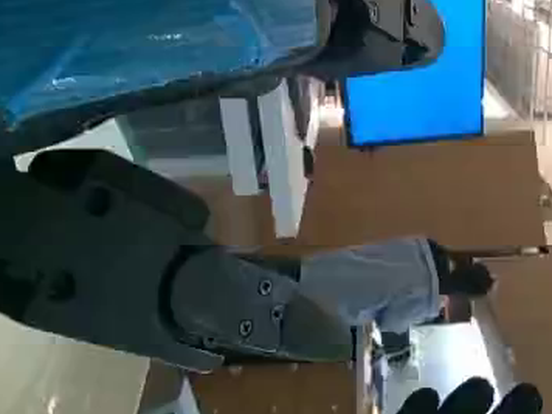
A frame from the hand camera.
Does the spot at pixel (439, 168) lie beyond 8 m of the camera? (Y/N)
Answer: N
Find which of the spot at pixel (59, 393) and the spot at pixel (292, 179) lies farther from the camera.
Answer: spot at pixel (292, 179)
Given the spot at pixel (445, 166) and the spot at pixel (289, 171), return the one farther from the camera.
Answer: spot at pixel (445, 166)
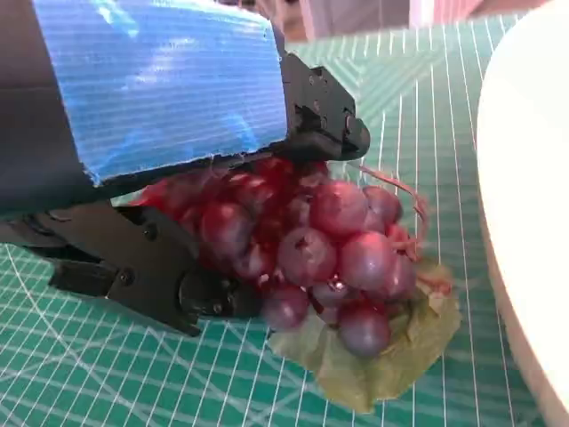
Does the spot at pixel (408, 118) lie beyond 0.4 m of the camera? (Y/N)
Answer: N
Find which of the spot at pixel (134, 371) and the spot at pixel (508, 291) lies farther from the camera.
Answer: spot at pixel (134, 371)
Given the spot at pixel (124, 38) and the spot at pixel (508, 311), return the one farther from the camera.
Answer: spot at pixel (508, 311)
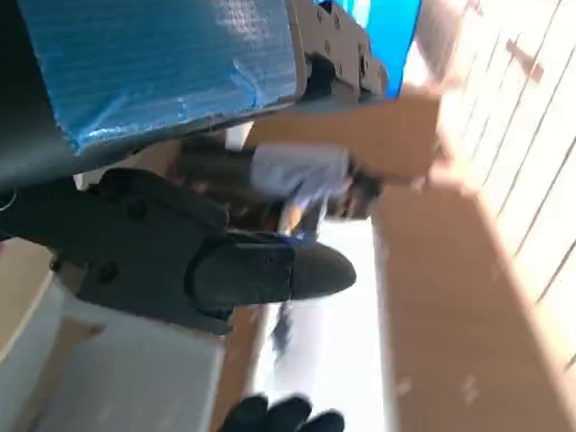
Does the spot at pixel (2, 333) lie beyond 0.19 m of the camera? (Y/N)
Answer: Y
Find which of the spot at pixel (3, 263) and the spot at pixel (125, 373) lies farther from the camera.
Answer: spot at pixel (125, 373)
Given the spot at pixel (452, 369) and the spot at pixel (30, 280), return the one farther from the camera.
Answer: spot at pixel (452, 369)
